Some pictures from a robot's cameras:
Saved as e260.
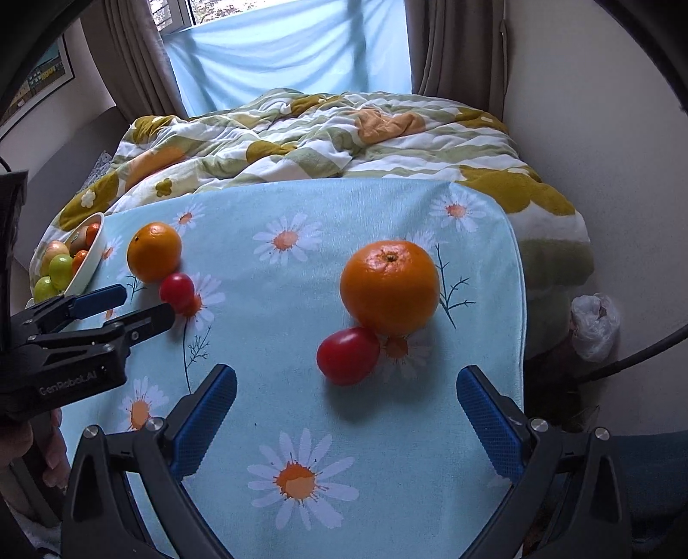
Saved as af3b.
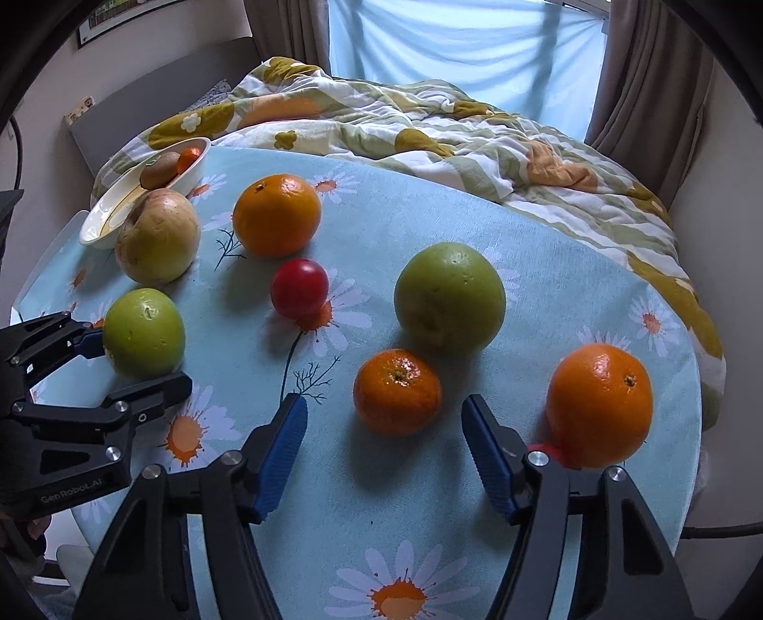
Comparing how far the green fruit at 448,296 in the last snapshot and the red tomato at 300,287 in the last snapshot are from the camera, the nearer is the green fruit.
